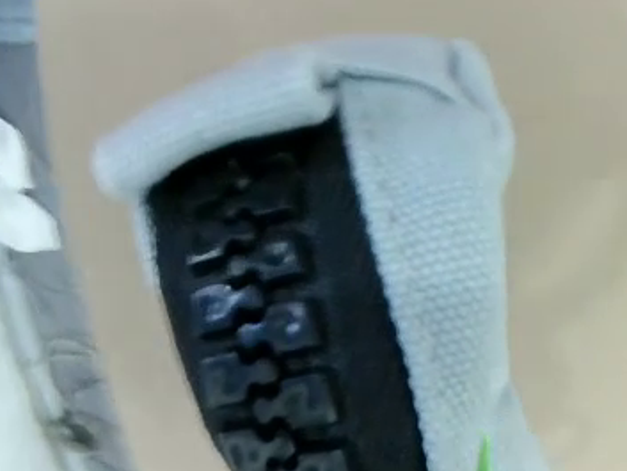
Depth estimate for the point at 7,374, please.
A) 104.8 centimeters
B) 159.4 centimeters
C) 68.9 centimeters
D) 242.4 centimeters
B)
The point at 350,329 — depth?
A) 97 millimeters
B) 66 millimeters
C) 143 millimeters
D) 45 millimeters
B)
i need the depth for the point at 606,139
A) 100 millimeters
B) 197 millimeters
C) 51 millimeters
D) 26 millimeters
B)
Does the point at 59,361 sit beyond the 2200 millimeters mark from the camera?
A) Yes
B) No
B)
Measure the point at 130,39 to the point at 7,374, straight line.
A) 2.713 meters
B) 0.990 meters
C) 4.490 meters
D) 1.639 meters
D)
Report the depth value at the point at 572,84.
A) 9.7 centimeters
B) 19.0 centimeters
B)
